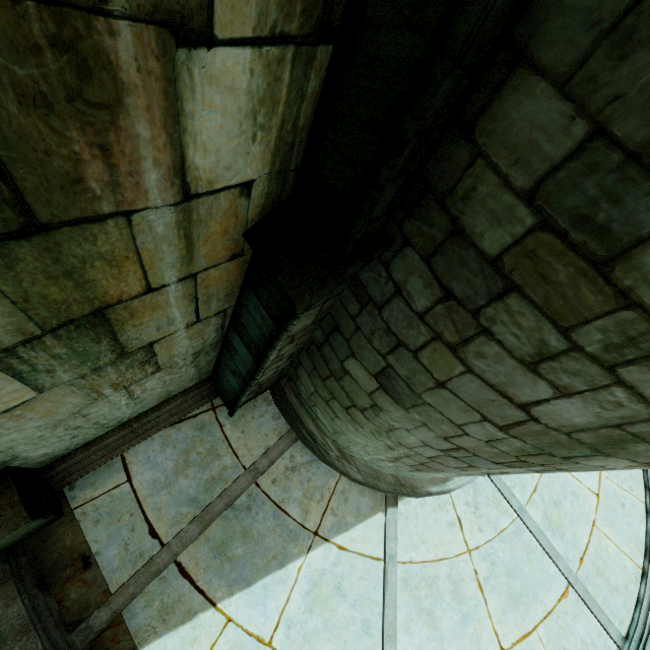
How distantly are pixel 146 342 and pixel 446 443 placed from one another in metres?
3.35

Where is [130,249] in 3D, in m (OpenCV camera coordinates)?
(-1.27, -0.49, 2.12)

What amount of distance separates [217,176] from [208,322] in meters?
2.06

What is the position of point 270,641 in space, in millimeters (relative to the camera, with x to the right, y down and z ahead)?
(-758, 4415, 4535)

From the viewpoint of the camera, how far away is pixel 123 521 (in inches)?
181

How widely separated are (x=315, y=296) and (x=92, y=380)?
249cm

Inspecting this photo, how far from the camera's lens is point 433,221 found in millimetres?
2174

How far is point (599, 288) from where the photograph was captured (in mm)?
1634

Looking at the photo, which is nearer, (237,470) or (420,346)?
(420,346)

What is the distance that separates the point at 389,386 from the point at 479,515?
15.4 ft

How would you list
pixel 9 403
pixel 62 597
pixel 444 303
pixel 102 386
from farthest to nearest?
pixel 62 597 → pixel 102 386 → pixel 9 403 → pixel 444 303

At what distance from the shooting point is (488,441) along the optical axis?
317cm

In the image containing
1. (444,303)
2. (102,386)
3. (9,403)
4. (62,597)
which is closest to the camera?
(444,303)

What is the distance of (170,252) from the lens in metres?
2.37

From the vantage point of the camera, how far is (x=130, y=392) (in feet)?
13.5

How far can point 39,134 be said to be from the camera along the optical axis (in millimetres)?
1313

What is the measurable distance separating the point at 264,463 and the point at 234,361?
2.06 metres

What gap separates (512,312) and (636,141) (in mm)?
992

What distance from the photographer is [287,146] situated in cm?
220

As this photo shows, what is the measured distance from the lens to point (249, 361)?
4.12 meters

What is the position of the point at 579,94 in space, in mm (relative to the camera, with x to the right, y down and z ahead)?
(1068, -966, 1364)

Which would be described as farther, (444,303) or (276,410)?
(276,410)

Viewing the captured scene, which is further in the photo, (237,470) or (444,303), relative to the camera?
(237,470)
